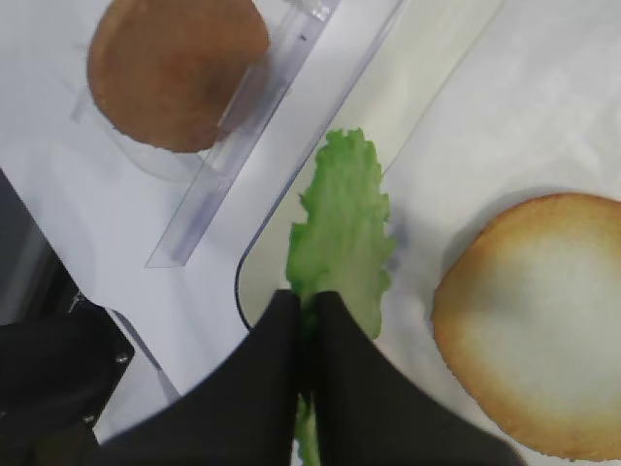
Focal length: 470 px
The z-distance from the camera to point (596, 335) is 17.4 centimetres.
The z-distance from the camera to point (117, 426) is 39.6 centimetres.
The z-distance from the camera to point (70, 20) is 40.7 centimetres.
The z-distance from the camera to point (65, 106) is 40.8 centimetres.
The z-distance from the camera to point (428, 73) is 22.8 centimetres.
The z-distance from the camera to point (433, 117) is 22.7 centimetres.
